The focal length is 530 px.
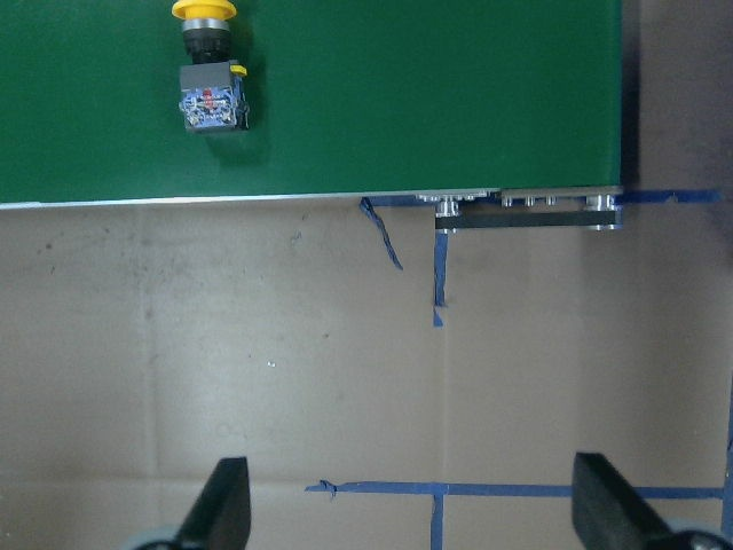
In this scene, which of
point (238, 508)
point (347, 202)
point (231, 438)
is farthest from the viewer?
point (231, 438)

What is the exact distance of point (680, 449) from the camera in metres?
0.43

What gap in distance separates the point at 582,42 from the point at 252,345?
0.33 m

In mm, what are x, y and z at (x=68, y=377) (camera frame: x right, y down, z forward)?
(-261, 89, 462)

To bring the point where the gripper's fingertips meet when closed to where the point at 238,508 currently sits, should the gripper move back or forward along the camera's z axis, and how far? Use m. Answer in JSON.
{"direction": "back", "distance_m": 0.026}

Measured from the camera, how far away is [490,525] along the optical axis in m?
0.45

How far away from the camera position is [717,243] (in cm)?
41.5

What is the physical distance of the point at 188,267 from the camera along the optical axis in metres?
0.45

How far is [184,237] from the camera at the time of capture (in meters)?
0.44

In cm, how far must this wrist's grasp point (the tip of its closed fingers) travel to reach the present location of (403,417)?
29.3

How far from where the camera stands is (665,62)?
0.40 metres

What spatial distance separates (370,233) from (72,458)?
331mm

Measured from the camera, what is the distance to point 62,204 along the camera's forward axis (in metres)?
0.38

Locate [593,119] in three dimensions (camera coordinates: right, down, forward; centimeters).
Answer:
(14.6, -10.1, 34.6)

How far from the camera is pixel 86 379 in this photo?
461mm

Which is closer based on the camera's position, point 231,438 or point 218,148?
point 218,148

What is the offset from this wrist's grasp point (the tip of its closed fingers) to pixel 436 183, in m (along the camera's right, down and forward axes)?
(0.034, -0.118, 0.196)

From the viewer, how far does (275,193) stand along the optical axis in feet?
1.19

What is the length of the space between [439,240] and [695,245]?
200 millimetres

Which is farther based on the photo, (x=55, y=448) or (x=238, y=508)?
(x=55, y=448)

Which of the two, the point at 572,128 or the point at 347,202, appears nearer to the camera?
the point at 572,128

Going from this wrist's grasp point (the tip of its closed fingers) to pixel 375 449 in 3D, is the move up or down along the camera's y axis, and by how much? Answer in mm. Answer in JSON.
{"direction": "down", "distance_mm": 90}

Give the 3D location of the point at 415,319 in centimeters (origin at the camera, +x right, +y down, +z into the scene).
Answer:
(3.8, 3.6, 43.7)

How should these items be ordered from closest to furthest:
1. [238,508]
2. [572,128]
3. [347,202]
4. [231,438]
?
1. [238,508]
2. [572,128]
3. [347,202]
4. [231,438]

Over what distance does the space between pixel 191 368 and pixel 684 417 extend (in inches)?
16.09

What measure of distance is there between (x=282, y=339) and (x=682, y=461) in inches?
13.52

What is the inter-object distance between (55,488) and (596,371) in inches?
18.89
